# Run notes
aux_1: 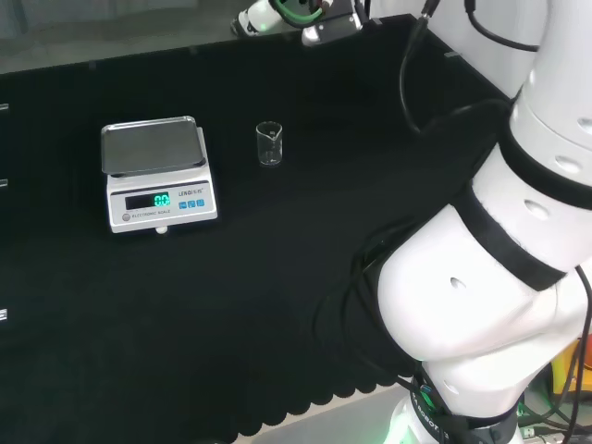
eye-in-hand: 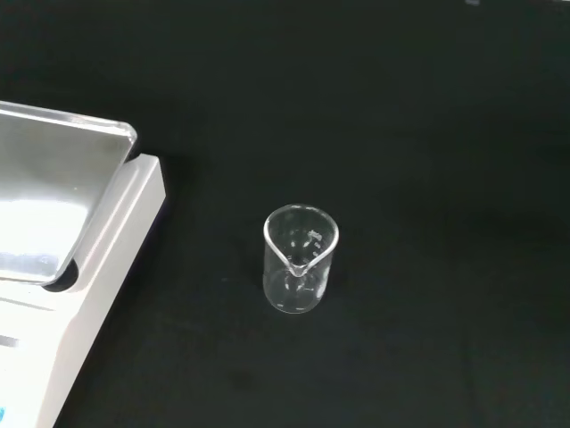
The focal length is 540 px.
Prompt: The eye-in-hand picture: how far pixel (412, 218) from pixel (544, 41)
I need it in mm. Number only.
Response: 373

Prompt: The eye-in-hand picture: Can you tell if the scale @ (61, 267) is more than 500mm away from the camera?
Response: No

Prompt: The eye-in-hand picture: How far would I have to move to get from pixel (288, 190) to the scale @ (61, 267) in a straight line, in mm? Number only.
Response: 222

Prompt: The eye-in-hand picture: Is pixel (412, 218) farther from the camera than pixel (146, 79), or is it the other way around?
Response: pixel (146, 79)

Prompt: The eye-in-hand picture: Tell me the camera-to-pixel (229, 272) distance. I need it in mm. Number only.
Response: 450

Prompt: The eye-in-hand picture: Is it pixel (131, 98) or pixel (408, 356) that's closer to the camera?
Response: pixel (408, 356)

